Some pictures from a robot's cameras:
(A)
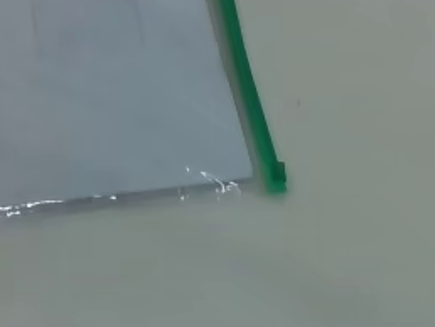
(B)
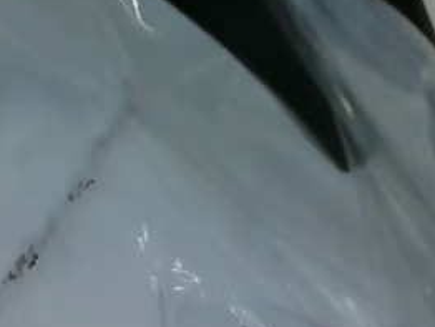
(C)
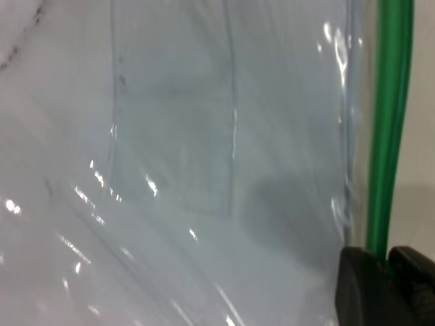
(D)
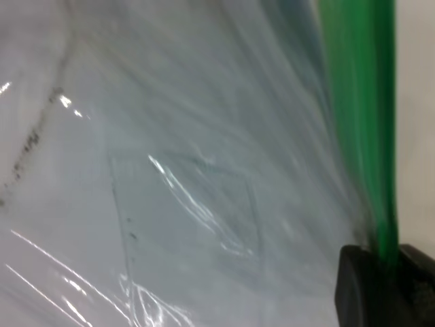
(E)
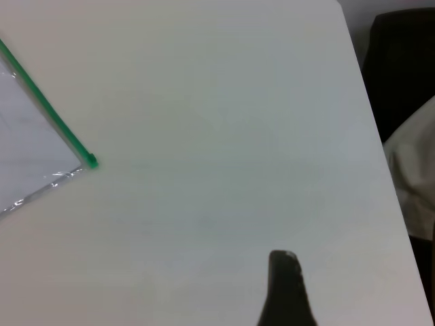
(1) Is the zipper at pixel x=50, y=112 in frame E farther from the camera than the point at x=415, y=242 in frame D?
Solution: Yes.
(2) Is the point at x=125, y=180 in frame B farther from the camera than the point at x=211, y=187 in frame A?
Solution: No.
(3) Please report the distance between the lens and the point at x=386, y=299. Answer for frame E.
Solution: 472 mm.
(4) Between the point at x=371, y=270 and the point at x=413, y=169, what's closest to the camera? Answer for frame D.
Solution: The point at x=371, y=270.
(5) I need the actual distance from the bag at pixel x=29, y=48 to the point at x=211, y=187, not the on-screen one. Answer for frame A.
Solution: 141 mm.
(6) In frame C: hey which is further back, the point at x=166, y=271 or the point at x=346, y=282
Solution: The point at x=166, y=271.
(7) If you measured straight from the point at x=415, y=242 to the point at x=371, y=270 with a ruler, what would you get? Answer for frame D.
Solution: 145 mm.
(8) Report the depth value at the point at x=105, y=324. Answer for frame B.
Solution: 276 mm.
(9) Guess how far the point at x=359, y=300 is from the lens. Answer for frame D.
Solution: 98 mm.
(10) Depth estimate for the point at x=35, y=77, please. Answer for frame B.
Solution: 289 mm.
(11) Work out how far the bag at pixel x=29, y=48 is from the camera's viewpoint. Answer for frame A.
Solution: 609 mm.
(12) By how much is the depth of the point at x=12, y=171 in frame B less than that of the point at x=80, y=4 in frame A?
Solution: 348 mm.
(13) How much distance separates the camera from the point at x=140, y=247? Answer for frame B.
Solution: 279 mm.
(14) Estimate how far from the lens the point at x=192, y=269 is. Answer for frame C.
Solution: 204 mm.
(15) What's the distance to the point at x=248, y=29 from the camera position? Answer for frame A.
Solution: 635 mm.
